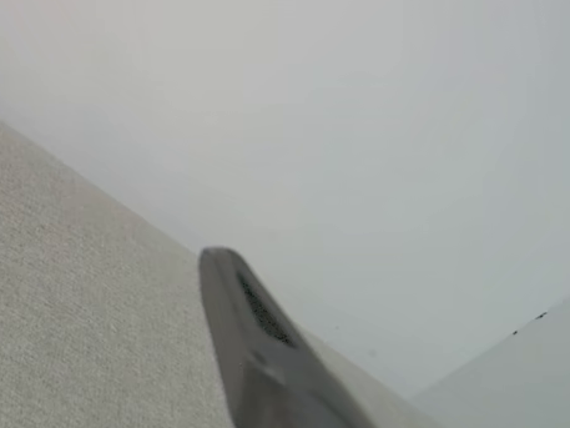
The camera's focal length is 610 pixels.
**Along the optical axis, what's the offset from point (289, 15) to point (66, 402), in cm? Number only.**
-32.8

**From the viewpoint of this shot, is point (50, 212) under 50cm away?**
Yes.

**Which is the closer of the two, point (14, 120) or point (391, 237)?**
point (14, 120)

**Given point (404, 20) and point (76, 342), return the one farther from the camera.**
point (404, 20)

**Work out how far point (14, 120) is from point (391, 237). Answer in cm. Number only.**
44.3

